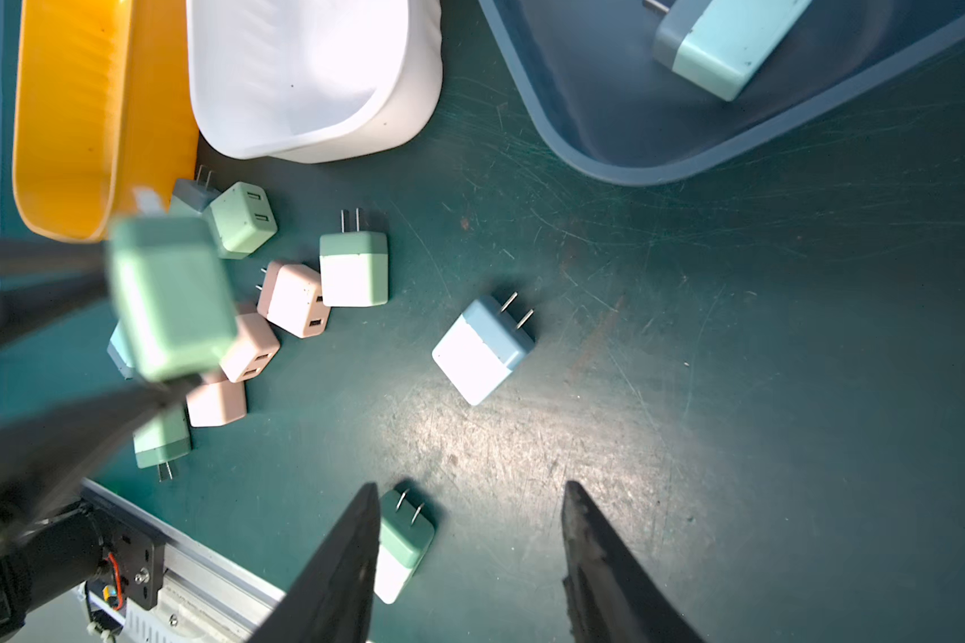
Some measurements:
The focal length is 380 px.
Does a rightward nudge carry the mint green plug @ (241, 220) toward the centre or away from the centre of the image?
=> toward the centre
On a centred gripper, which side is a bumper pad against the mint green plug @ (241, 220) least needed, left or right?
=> right
